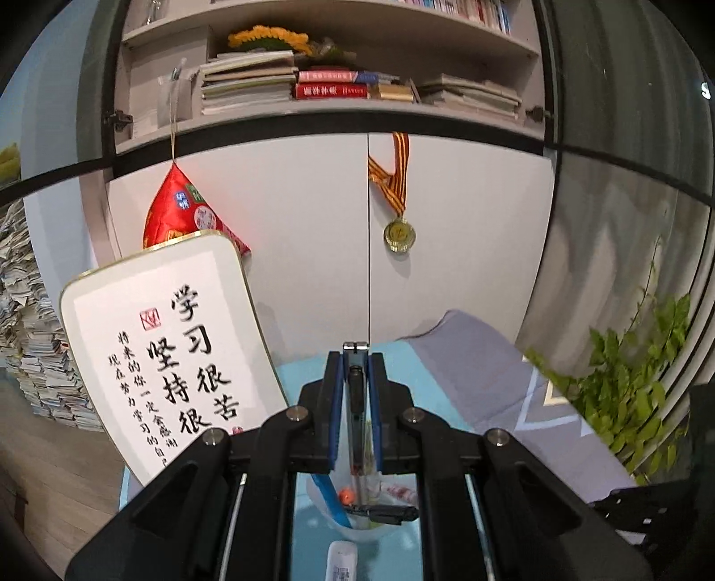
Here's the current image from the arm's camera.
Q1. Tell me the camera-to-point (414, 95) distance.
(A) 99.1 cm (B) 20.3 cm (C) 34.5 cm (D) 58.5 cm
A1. D

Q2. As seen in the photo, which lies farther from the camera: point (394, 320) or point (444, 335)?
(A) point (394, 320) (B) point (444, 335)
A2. A

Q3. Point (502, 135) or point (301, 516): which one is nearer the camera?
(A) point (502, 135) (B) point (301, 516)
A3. B

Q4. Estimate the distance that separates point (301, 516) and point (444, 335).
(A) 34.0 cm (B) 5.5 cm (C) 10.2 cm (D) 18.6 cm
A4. A

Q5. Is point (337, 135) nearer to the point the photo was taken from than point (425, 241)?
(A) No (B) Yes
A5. B

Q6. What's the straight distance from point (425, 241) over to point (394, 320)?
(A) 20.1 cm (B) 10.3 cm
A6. A

